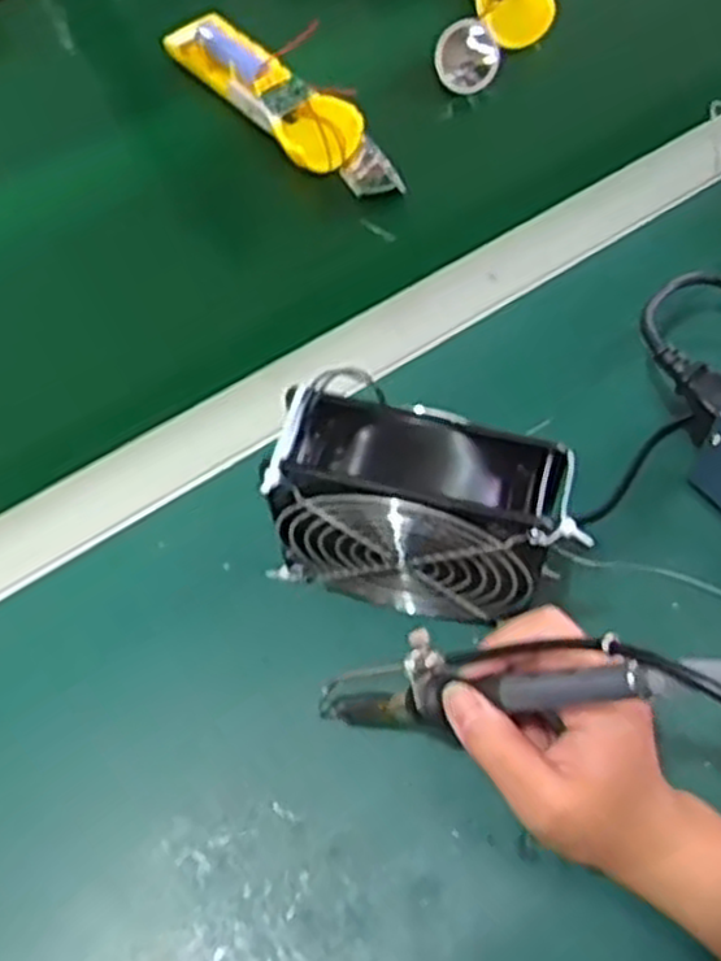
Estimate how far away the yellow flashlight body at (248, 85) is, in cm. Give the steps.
Edge pixels: (171, 31), (355, 155)
Actual span: about 15.0 cm
Span in pixels = sqrt((355 - 171)^2 + (155 - 31)^2) = 222 px
Focal length: about 950 px
Depth = focal length * actual span / span in pixels = 950 * 15.0 / 222 = 64.2 cm
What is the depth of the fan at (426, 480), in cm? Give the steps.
Edge pixels: (273, 447), (593, 544)
Actual span: about 15.3 cm
Span in pixels = sqrt((593 - 273)^2 + (544 - 447)^2) = 334 px
Depth = focal length * actual span / span in pixels = 950 * 15.3 / 334 = 43.5 cm
